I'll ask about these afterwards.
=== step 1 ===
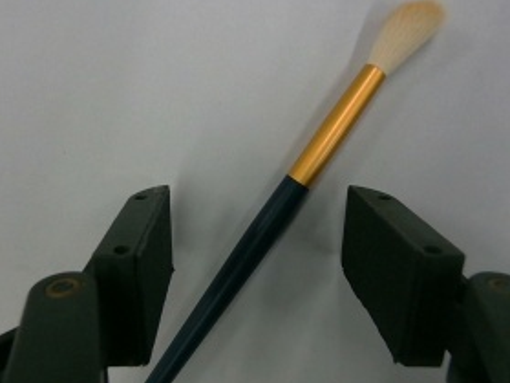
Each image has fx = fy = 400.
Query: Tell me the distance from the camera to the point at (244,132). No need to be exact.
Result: around 0.11 meters
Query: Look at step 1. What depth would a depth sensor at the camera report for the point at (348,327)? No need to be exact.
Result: around 0.12 meters
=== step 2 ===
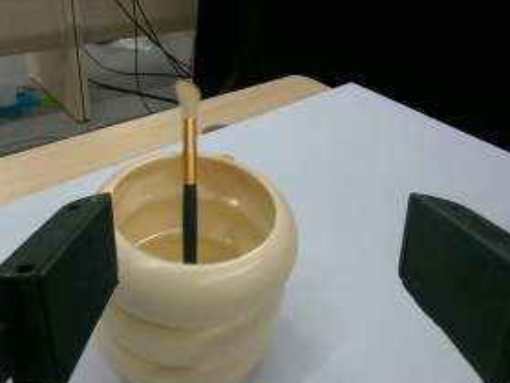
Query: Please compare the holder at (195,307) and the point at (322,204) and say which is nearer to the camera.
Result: the holder at (195,307)
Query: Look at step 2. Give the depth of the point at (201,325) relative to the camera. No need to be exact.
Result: around 0.17 meters
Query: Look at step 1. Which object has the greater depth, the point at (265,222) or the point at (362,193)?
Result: the point at (265,222)
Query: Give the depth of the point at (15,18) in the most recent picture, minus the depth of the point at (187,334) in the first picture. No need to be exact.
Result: 1.17 meters
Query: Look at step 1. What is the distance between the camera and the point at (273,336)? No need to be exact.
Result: around 0.12 meters
